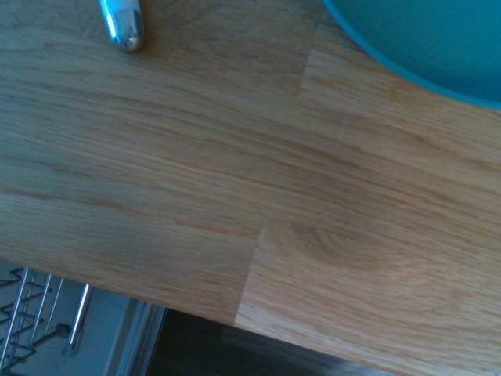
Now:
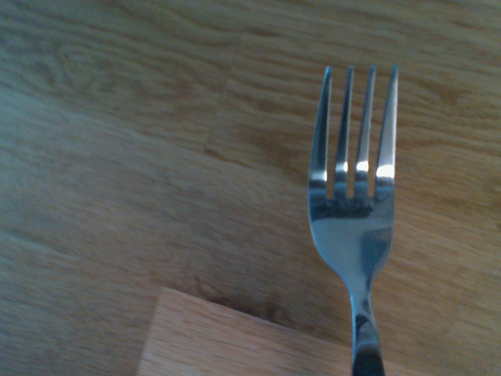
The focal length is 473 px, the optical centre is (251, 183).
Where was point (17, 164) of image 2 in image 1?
out of view
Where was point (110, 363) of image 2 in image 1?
out of view
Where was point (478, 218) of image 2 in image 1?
out of view
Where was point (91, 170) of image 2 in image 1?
out of view
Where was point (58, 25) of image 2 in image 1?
out of view
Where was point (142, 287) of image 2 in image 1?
out of view
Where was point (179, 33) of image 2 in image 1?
out of view
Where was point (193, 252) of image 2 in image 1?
out of view
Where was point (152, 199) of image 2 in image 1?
out of view
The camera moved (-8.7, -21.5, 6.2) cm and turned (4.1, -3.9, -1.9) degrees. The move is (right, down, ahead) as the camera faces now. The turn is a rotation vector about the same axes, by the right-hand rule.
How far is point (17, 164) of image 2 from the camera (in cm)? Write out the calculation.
In image 1: out of view, so can't triangulate
Estimated depth ≈ 17.7 cm
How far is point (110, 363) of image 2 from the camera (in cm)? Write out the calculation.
In image 1: out of view, so can't triangulate
Estimated depth ≈ 16.9 cm
